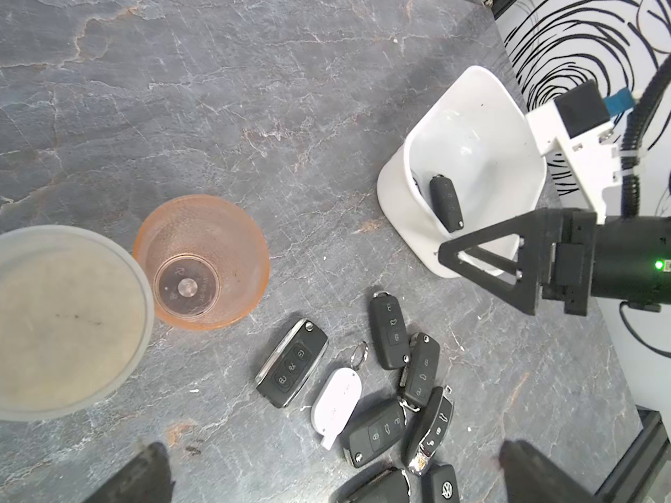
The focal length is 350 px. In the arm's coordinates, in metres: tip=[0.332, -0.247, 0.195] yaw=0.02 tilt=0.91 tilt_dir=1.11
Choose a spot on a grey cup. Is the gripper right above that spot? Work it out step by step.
Grey cup: at (34, 322)
Where the gripper would land: (198, 408)
Gap right in the picture ≈ -0.081 m
Gap up in the picture ≈ 0.037 m
Picture right, in the arm's axes = (cos(yaw), sin(yaw)) = (cos(0.02), sin(0.02)) = (1.000, 0.020)
Picture up, in the arm's axes = (-sin(yaw), cos(yaw)) = (-0.020, 1.000)
Move = gap right × picture right + gap up × picture up = -0.081 × (1.000, 0.020) + 0.037 × (-0.020, 1.000) = (-0.082, 0.035) m
Target = tip + move = (0.332, -0.247) + (-0.082, 0.035) = (0.250, -0.212) m
Distance to move = √((-0.082)² + 0.035²) = 0.089 m
Lined up (within 0.02 m)? 0.089 ≥ 0.02, so no
